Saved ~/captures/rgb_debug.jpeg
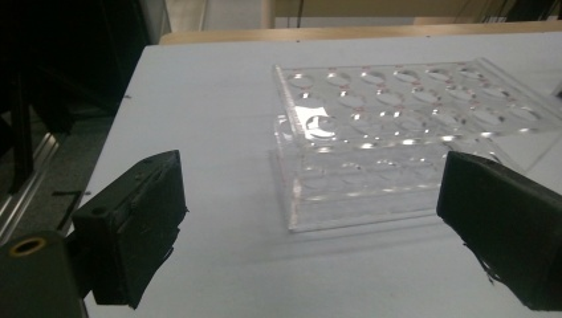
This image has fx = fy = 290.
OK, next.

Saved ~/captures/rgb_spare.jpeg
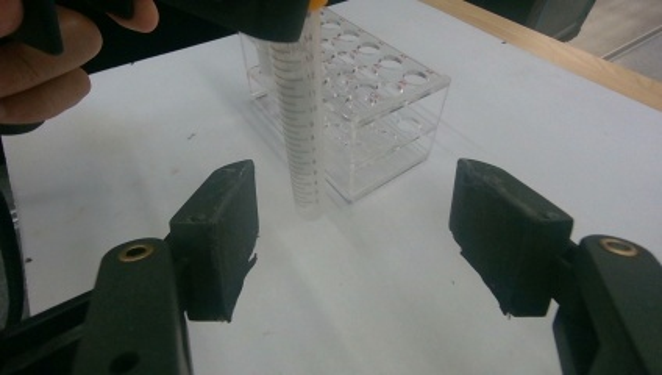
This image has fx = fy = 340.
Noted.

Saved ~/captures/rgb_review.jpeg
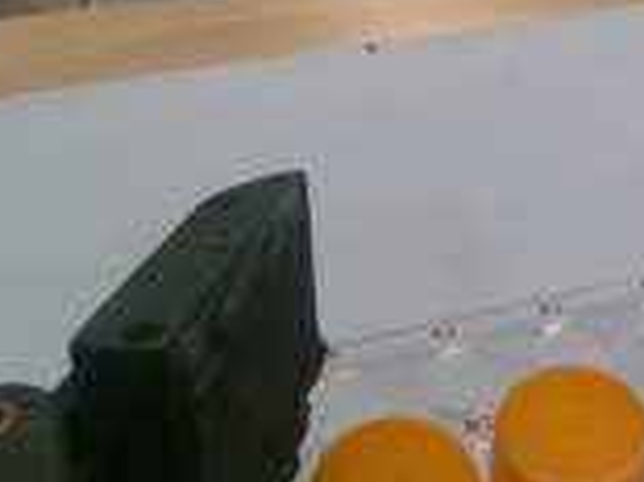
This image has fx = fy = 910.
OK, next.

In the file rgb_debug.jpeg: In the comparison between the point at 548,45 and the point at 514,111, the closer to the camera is the point at 514,111.
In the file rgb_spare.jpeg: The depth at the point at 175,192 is 250 millimetres.
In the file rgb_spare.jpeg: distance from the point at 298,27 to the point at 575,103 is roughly 335 millimetres
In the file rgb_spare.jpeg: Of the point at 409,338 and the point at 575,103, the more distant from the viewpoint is the point at 575,103.
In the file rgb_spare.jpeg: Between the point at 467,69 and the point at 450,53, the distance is 34 millimetres.
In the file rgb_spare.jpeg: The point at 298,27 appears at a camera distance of 92 millimetres.
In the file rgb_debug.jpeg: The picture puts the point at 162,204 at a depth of 78 millimetres.
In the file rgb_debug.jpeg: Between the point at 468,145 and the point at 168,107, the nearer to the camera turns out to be the point at 468,145.
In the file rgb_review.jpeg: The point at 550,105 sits 357 millimetres from the camera.
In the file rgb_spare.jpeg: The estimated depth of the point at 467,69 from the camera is 360 millimetres.
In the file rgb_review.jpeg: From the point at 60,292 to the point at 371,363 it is 154 millimetres.
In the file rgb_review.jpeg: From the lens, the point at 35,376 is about 285 millimetres away.
